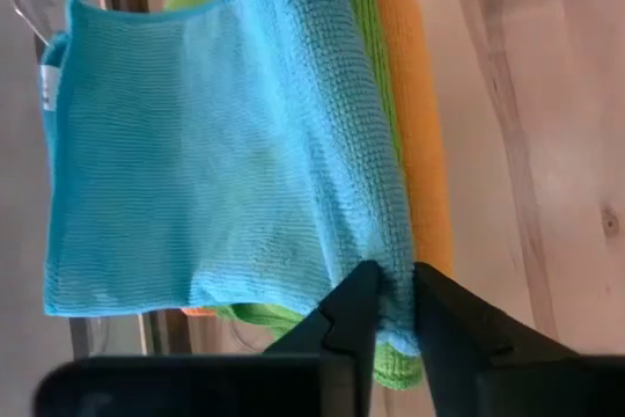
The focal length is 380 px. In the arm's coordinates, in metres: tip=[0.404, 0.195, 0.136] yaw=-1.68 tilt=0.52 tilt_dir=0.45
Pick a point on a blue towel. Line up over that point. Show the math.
Blue towel: pixel (229, 192)
Spot straight below the gripper: (394, 277)
Gap right in the image ≈ -0.084 m
Gap up in the image ≈ 0.034 m
Image right, in the arm's axes = (cos(yaw), sin(yaw)) = (cos(-1.68), sin(-1.68)) = (-0.109, -0.994)
Image up, in the arm's axes = (-sin(yaw), cos(yaw)) = (0.994, -0.109)
Move = gap right * image right + gap up * image up = -0.084 * (-0.109, -0.994) + 0.034 * (0.994, -0.109) = (0.043, 0.080) m
Goal = tip + move = (0.404, 0.195) + (0.043, 0.080) = (0.447, 0.275) m
Distance to move = sqrt(0.043^2 + 0.080^2) = 0.091 m
Lined up to begin with (within 0.02 m)? 0.091 >= 0.02, so no
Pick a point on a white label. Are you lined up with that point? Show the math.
White label: pixel (49, 71)
Spot straight below the gripper: (394, 277)
Gap right in the image ≈ -0.164 m
Gap up in the image ≈ 0.092 m
Image right, in the arm's axes = (cos(yaw), sin(yaw)) = (cos(-1.68), sin(-1.68)) = (-0.109, -0.994)
Image up, in the arm's axes = (-sin(yaw), cos(yaw)) = (0.994, -0.109)
Move = gap right * image right + gap up * image up = -0.164 * (-0.109, -0.994) + 0.092 * (0.994, -0.109) = (0.109, 0.153) m
Goal = tip + move = (0.404, 0.195) + (0.109, 0.153) = (0.513, 0.348) m
Distance to move = sqrt(0.109^2 + 0.153^2) = 0.188 m
Lined up (within 0.02 m)? 0.188 >= 0.02, so no
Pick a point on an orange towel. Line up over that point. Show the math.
Orange towel: pixel (409, 58)
Spot straight below the gripper: (394, 277)
Gap right in the image ≈ 0.003 m
Gap up in the image ≈ 0.073 m
Image right, in the arm's axes = (cos(yaw), sin(yaw)) = (cos(-1.68), sin(-1.68)) = (-0.109, -0.994)
Image up, in the arm's axes = (-sin(yaw), cos(yaw)) = (0.994, -0.109)
Move = gap right * image right + gap up * image up = 0.003 * (-0.109, -0.994) + 0.073 * (0.994, -0.109) = (0.072, -0.011) m
Goal = tip + move = (0.404, 0.195) + (0.072, -0.011) = (0.476, 0.184) m
Distance to move = sqrt(0.072^2 + (-0.011)^2) = 0.073 m
Lined up to begin with (within 0.02 m)? 0.073 >= 0.02, so no
